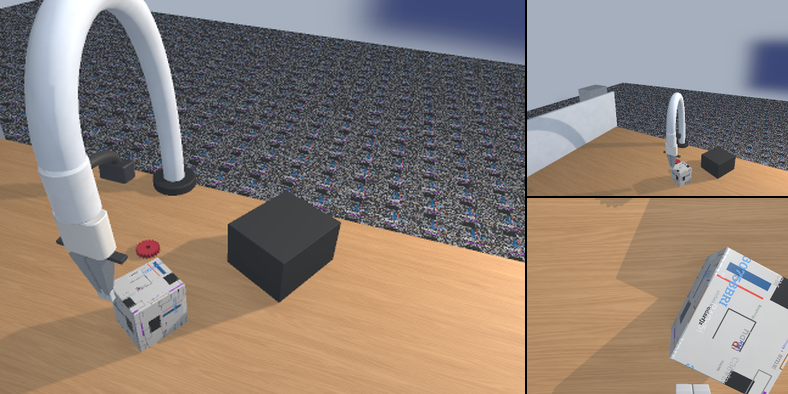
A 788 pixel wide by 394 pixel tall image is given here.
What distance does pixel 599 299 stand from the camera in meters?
0.223

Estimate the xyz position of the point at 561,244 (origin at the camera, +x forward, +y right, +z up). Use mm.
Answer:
(220, -88, 48)

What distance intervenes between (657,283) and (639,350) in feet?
0.223

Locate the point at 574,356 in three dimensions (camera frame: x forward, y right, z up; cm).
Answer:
(23.1, -8.1, -6.0)

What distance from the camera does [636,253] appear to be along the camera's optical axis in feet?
0.708

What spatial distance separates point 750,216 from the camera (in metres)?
0.204

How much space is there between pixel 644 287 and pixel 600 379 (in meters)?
0.103

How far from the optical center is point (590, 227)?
216 mm

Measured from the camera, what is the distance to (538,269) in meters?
0.224

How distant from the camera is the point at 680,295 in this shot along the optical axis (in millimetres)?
217

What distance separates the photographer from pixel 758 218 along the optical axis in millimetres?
204

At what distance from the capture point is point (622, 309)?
0.222 meters

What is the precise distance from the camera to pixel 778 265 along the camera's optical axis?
0.679ft

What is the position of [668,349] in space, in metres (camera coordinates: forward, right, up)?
(0.223, 0.011, -0.053)
